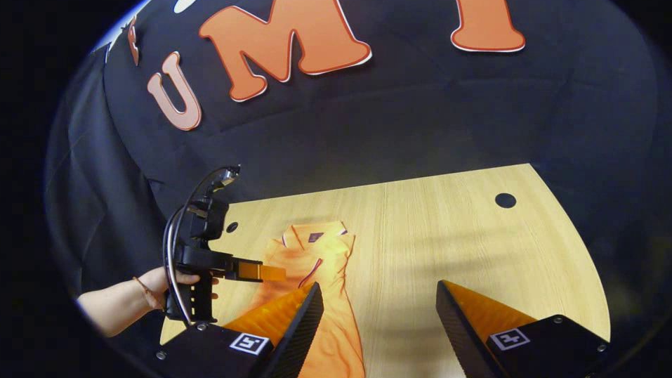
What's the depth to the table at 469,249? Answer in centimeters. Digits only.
38.7
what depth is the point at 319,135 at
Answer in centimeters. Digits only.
57.0
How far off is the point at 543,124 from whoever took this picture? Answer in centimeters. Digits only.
36.2
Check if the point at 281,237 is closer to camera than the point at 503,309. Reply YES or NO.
NO
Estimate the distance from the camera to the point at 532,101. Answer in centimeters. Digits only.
33.0
